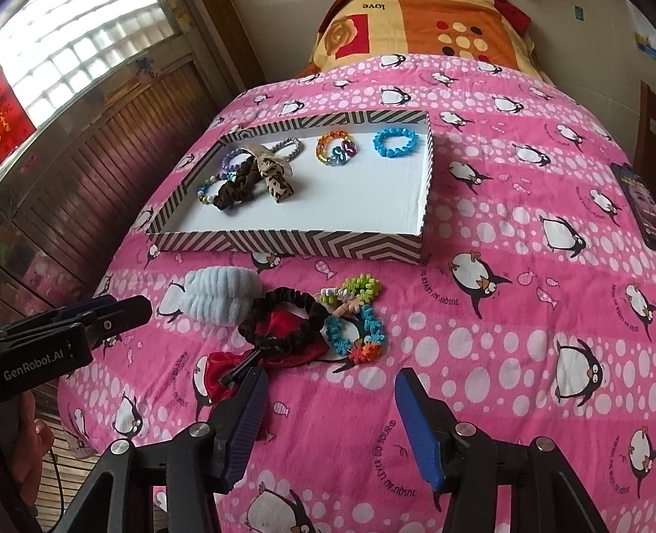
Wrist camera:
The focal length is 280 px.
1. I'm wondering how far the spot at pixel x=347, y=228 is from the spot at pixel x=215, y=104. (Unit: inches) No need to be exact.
29 in
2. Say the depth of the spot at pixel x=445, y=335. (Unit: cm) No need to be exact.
Close to 19 cm.
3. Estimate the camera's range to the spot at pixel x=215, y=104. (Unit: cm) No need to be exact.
Depth: 72 cm.
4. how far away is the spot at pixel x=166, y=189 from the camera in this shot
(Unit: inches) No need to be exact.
The depth is 17 in.
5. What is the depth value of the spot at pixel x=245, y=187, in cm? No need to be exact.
33 cm from the camera.
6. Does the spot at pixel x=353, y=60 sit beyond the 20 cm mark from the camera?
Yes
